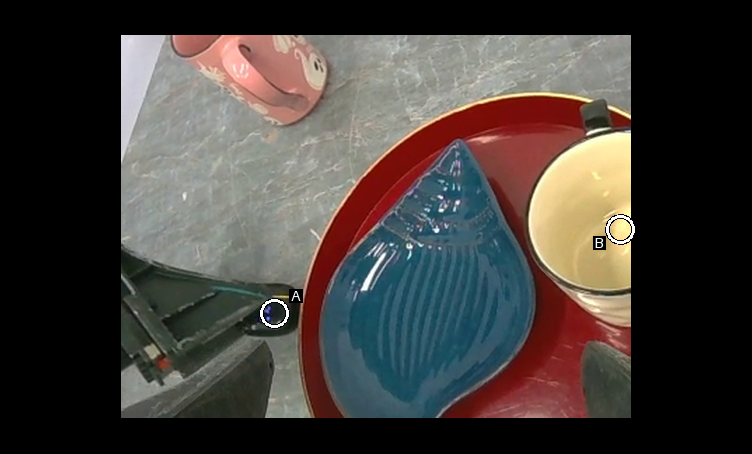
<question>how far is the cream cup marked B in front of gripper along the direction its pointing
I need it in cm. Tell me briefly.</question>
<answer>Roughly 16.0 cm ahead of the tips.</answer>
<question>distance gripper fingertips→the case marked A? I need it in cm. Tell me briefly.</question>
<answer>Roughly 32.8 cm.</answer>
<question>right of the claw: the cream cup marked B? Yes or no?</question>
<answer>Yes</answer>
